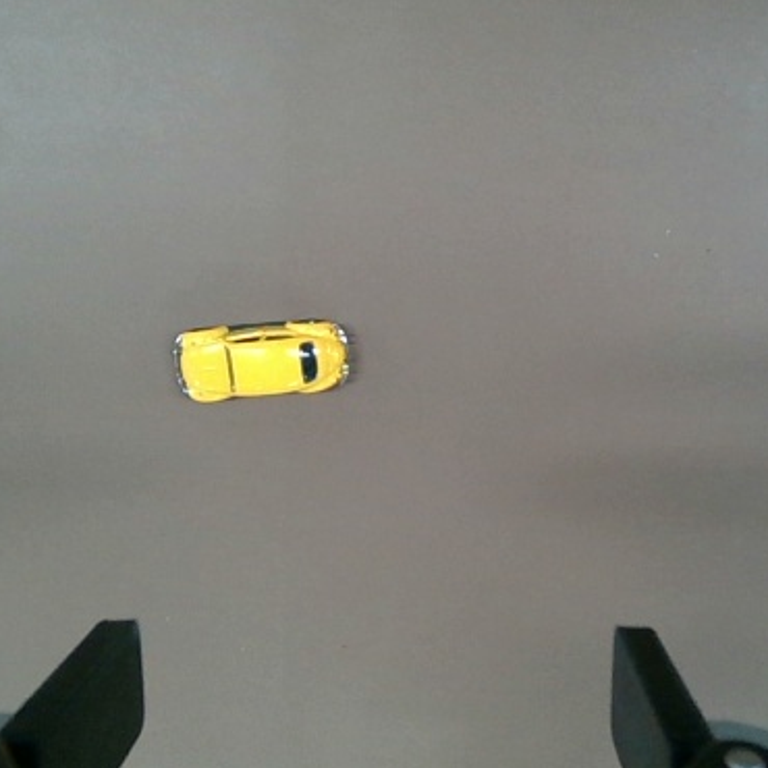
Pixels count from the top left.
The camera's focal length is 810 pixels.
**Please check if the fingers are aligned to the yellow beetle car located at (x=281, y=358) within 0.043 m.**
No

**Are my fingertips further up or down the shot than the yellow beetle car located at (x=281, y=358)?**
Down

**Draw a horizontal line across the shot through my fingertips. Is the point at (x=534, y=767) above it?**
No

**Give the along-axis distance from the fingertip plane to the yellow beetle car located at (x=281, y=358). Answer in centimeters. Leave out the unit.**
33.7

